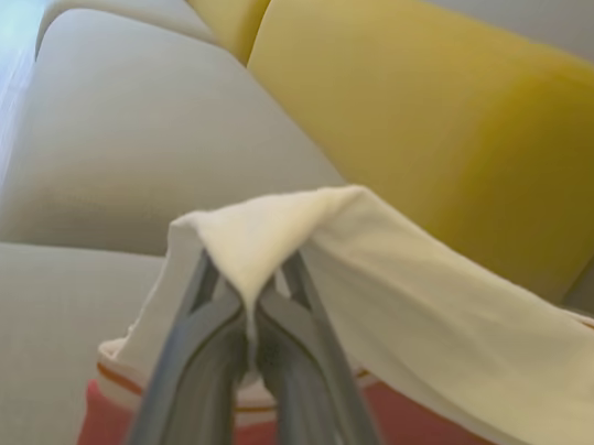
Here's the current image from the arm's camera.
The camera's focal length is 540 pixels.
- more remote of the spot at pixel (84,6) and the spot at pixel (514,82): The spot at pixel (84,6).
- the spot at pixel (473,358) to the spot at pixel (148,225) dist: 59.3 cm.
- the spot at pixel (473,358) depth estimate: 13.7 cm.
